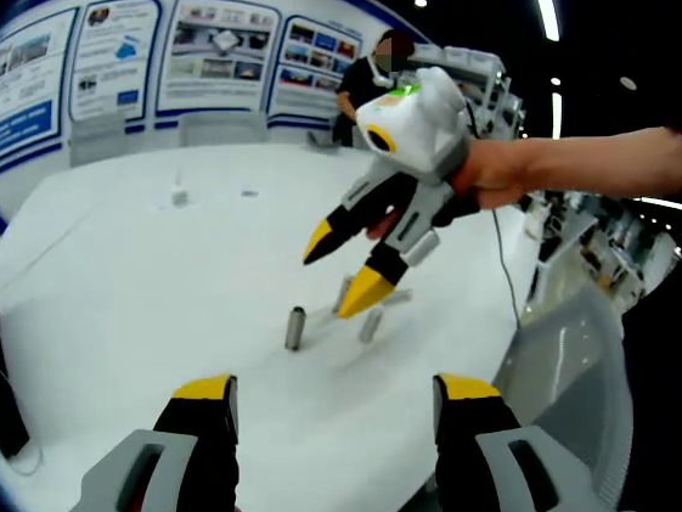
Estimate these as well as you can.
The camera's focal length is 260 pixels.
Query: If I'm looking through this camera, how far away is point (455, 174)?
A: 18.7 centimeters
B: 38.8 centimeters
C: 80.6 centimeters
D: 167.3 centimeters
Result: A
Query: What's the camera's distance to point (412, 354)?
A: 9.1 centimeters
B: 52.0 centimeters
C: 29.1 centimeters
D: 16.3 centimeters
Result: C
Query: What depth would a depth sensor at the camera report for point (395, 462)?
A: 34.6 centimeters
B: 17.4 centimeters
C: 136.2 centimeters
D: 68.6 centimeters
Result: B
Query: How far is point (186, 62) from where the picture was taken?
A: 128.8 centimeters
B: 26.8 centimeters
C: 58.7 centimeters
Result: A
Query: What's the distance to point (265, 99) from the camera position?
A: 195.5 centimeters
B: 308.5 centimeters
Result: A
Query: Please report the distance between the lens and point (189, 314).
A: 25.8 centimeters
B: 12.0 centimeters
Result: A
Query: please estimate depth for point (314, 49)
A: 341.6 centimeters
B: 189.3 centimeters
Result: B
